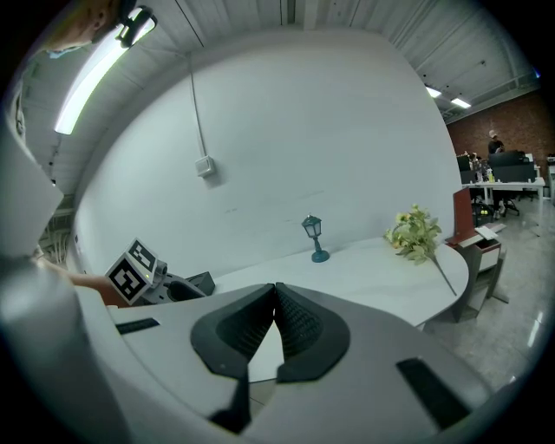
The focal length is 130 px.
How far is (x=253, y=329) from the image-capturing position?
0.07 m

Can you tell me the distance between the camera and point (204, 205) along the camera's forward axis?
0.66 meters

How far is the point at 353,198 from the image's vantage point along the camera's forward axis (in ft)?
2.06

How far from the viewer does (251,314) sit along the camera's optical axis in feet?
0.22

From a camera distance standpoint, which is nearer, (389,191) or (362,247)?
(362,247)

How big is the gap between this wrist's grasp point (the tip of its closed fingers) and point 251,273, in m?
0.54

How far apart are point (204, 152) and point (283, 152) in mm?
435

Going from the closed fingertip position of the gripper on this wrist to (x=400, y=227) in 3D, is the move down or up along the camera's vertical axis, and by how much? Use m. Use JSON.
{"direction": "up", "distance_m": 0.026}

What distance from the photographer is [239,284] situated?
1.685 feet

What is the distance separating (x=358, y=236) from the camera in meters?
0.65

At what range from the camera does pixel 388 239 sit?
1.470ft

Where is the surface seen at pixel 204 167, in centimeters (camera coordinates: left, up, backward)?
(38.1, 26.8, -59.5)

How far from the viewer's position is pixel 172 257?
0.70 metres

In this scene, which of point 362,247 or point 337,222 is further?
point 337,222

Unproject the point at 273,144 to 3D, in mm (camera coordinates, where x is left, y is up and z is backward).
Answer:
(25, 385, -613)

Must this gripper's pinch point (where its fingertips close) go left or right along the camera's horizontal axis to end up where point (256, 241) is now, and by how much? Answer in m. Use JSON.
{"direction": "left", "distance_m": 0.108}

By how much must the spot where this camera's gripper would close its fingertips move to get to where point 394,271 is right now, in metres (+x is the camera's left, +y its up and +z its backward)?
(-0.334, -0.094, -0.178)

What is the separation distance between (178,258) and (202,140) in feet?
2.43

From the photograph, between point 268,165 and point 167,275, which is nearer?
point 167,275

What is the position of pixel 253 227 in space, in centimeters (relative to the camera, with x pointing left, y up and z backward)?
(12.7, -4.0, -66.2)

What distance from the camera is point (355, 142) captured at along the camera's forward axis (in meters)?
0.59

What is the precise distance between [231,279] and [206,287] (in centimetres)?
13.0

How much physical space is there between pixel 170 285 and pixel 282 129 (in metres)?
0.76

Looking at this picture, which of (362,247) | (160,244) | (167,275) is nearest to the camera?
(167,275)

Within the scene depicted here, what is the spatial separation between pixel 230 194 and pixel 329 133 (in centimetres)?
61.6

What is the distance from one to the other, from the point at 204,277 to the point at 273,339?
1.317 feet

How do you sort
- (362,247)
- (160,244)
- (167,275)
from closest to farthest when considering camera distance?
(167,275), (362,247), (160,244)
